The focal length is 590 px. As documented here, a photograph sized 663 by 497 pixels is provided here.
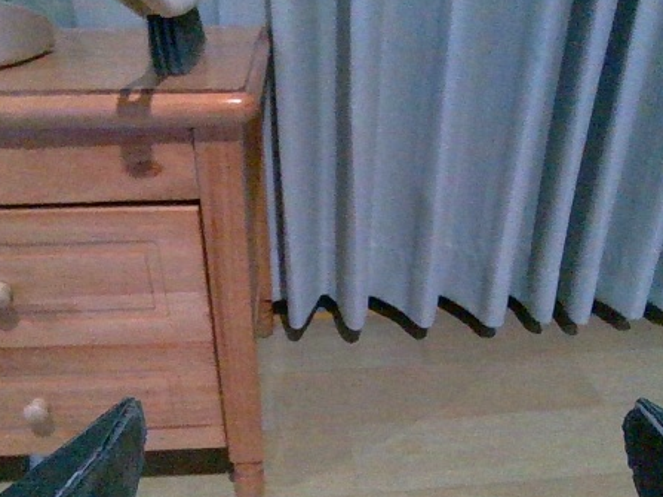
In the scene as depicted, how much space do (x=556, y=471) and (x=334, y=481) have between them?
31.0 centimetres

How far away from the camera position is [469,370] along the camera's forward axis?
0.987 m

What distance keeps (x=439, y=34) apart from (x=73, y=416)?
649mm

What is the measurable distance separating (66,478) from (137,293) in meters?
0.496

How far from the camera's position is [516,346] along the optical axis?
103.9 centimetres

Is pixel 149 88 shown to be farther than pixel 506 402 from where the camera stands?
No

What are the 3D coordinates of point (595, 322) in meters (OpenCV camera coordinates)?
(0.497, 0.140, 1.101)

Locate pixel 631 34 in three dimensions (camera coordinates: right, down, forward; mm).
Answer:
(402, -286, 808)

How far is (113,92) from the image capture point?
0.465 metres

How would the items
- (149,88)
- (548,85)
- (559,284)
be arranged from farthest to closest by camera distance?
(559,284) → (548,85) → (149,88)

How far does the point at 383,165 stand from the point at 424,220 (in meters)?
0.104

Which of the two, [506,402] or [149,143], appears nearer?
[149,143]

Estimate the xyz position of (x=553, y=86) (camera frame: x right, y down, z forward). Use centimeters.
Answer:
(30.5, -22.1, 82.2)

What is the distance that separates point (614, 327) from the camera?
108.5 cm

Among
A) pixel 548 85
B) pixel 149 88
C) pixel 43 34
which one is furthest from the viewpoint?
pixel 548 85

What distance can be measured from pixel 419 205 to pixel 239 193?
444mm

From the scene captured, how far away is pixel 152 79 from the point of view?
50.1cm

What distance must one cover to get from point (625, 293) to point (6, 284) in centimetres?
89.8

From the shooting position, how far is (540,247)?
3.043 ft

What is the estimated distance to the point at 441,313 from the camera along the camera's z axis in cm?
112.4

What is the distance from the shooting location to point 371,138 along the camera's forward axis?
834 millimetres

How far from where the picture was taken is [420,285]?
0.939 metres

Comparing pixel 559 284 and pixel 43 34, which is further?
pixel 559 284
